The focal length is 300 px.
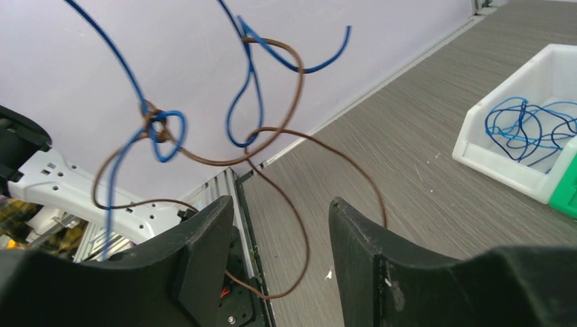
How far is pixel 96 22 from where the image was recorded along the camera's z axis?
0.521 metres

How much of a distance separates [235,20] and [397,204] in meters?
0.459

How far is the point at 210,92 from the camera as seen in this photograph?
0.647m

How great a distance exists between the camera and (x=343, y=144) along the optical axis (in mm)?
586

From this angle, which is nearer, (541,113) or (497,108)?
(497,108)

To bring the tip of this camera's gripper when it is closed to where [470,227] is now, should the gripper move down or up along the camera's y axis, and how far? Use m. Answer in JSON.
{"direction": "down", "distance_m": 0.056}

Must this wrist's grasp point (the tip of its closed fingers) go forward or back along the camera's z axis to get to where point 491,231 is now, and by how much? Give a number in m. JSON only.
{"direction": "forward", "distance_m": 0.194}

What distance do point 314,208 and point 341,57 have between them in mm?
377

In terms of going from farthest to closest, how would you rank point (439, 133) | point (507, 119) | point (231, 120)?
point (231, 120), point (439, 133), point (507, 119)

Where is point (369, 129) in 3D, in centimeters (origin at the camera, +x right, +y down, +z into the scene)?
(16.5, -7.3, 57.5)

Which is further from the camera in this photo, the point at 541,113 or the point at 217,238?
the point at 541,113

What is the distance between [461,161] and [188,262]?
0.410 m

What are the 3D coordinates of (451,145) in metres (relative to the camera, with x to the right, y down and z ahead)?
(0.257, -0.034, 0.451)

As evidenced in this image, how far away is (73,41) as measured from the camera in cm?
52.8

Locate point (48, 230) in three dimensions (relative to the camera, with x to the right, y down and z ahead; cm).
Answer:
(-93.8, 25.1, 115.5)

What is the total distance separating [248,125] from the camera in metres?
0.716

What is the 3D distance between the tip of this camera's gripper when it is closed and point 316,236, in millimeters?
343

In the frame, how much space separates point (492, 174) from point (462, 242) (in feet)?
0.300

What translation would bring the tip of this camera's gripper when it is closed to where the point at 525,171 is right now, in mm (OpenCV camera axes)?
(271, -13, 175)

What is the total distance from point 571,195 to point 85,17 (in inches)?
28.41

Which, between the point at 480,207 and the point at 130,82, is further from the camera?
the point at 130,82

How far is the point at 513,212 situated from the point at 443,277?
390 millimetres

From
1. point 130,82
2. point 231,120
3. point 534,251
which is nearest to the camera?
point 534,251

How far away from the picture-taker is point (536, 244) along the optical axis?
318 millimetres

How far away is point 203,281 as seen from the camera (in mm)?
95

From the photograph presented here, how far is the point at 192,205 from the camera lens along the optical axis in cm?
73.1

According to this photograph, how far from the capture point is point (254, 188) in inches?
25.63
